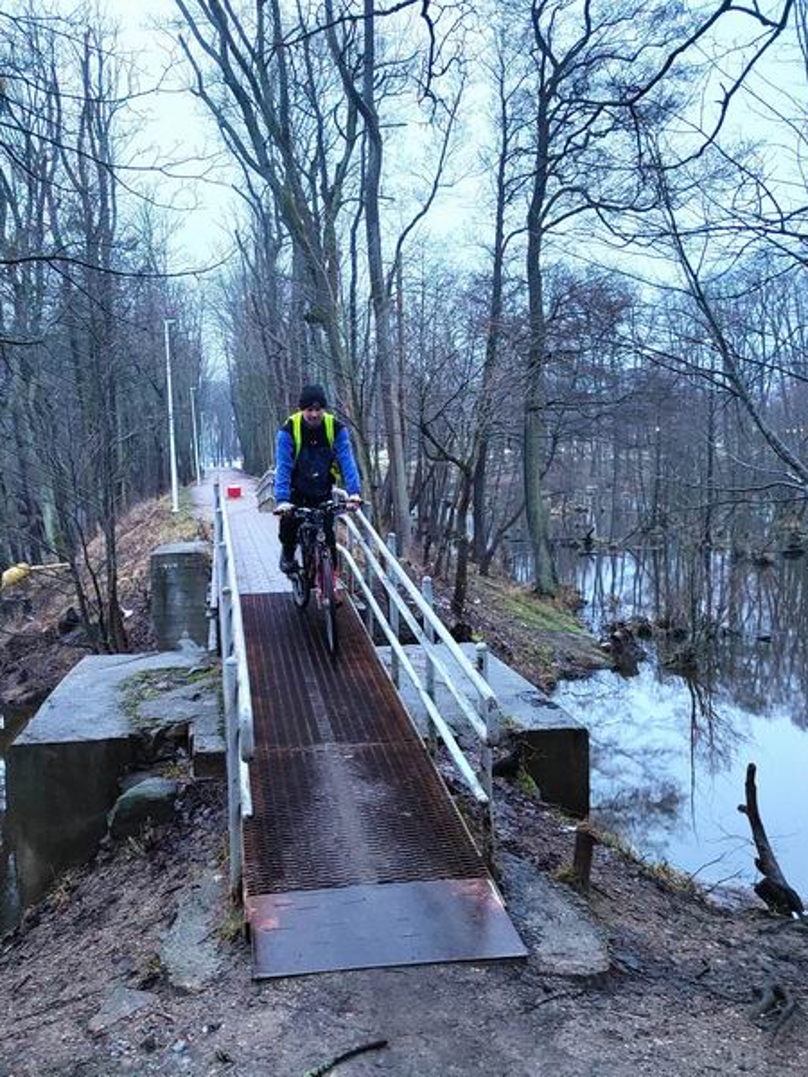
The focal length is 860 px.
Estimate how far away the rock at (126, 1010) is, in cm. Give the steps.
Edges: (87, 1027), (155, 995)
Real span ~ 32.5 cm
Apparent span = sqrt((155 - 87)**2 + (1027 - 995)**2) = 75 px
Distance = focal length * real span / apparent span = 860 * 32.5 / 75 = 372.7 cm
